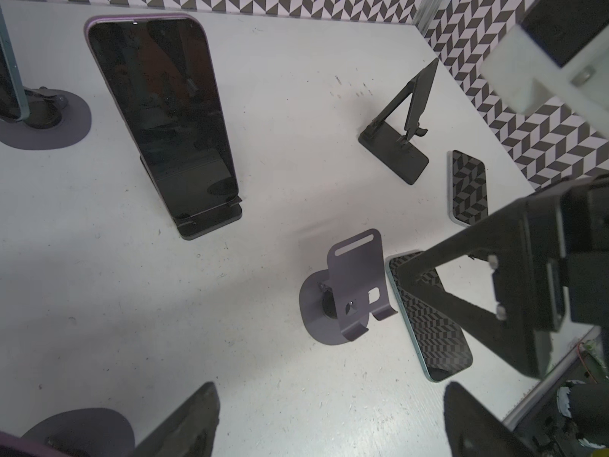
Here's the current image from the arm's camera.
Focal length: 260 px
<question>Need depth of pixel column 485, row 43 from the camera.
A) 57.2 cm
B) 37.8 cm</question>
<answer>A</answer>
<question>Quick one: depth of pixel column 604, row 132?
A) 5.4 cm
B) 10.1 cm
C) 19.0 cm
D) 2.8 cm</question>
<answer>B</answer>
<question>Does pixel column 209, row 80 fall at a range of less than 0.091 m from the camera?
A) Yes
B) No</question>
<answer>B</answer>
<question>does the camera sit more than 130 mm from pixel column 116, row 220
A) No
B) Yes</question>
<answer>B</answer>
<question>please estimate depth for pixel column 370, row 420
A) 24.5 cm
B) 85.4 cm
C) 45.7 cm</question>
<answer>A</answer>
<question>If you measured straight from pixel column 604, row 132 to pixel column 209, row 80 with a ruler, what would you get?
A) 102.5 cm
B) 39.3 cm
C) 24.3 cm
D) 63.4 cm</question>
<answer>C</answer>
